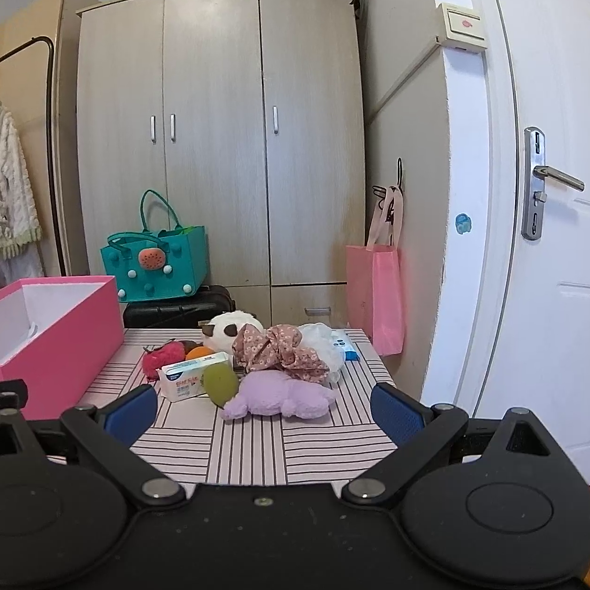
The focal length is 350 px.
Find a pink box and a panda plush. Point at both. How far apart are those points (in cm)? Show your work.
Pink box: pixel (52, 333), depth: about 33.1 cm
Panda plush: pixel (220, 331), depth: about 43.7 cm
Gap across the image: about 17.8 cm
Depth gap = 43.7 - 33.1 = 10.6 cm
Total distance = sqrt(gap across the image^2 + depth gap^2) = sqrt(17.8^2 + 10.6^2) = 20.7 cm
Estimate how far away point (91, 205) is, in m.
1.165
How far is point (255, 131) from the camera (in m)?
1.095
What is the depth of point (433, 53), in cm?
48.6
